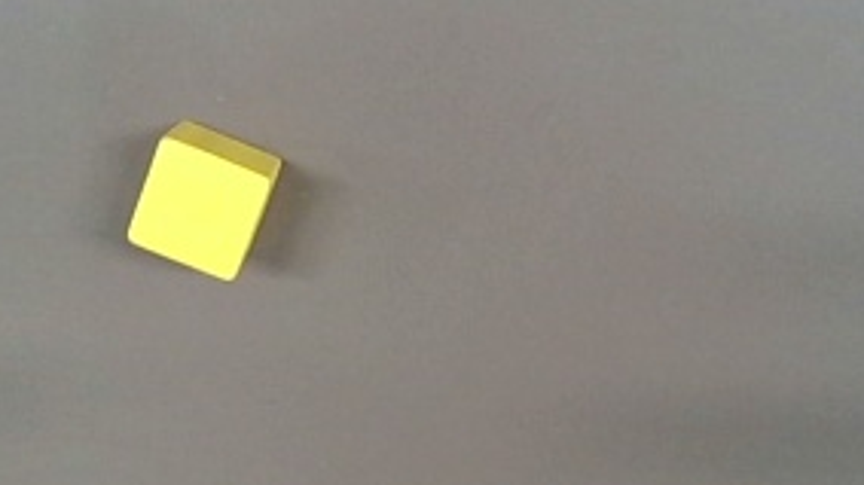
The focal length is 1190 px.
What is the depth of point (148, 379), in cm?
58.0
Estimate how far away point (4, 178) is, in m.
0.553
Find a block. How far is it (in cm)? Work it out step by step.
Location: (206, 202)
Endpoints: (179, 262), (230, 135)
Apparent size = √((230 - 179)² + (262 - 135)²) = 137 px
Real size ≈ 6.2 cm
Depth = focal length · real size / apparent size = 1190 · 6.2 / 137 = 53.9 cm
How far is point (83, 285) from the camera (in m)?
0.567
